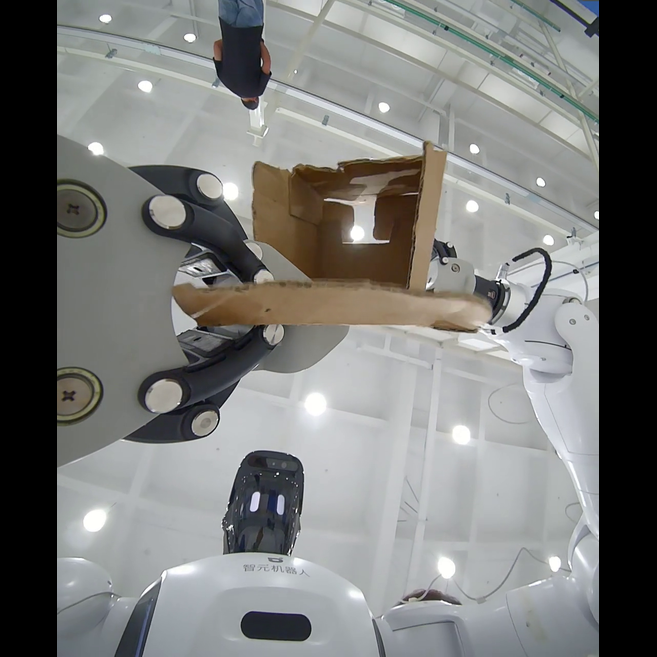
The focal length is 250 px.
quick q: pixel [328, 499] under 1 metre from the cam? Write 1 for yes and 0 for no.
0
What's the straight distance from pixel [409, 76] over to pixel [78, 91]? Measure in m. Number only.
6.20
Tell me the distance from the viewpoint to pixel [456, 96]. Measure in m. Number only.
4.38
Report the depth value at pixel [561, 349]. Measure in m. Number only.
0.28
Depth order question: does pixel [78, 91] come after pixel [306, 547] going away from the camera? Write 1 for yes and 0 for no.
1
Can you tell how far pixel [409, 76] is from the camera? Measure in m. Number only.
4.40
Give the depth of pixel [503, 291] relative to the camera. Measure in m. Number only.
0.30
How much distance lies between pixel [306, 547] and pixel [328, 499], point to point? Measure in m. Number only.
0.67
